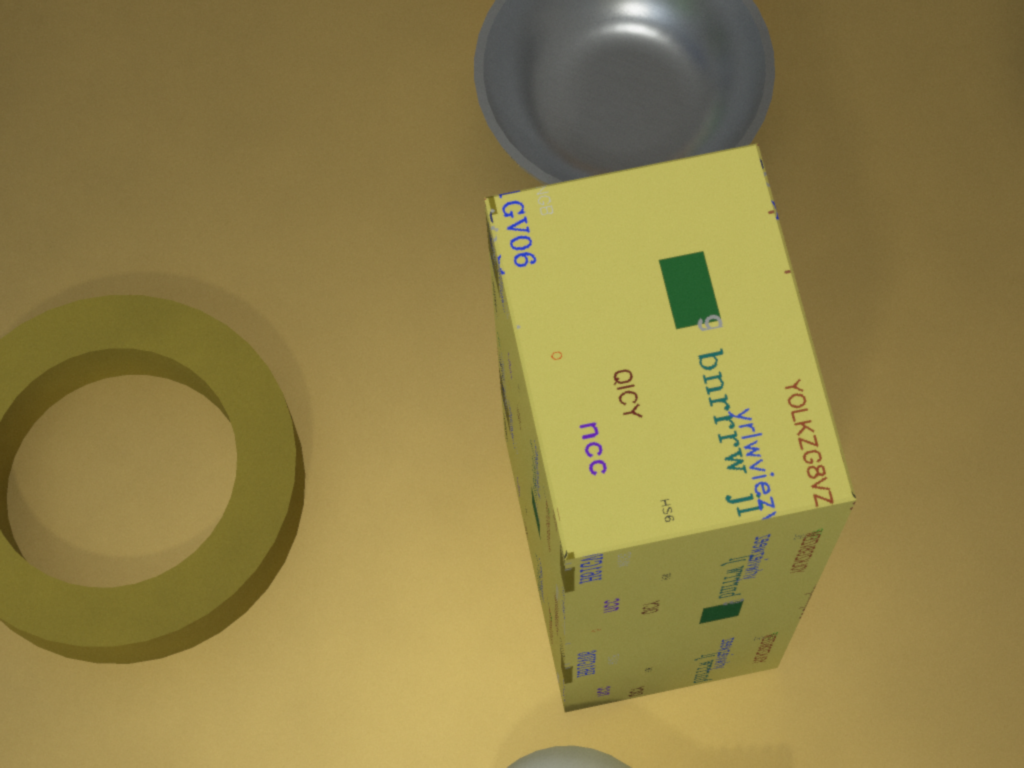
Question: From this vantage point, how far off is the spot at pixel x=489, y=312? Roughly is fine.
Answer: ~26 inches

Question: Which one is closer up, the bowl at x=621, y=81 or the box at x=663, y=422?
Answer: the box

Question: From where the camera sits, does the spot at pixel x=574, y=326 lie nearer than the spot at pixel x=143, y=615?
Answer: yes

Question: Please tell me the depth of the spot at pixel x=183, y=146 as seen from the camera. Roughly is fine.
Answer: ~27 inches

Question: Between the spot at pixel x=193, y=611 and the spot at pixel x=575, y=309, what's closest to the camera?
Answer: the spot at pixel x=575, y=309

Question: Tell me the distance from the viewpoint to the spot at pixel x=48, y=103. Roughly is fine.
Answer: ~27 inches

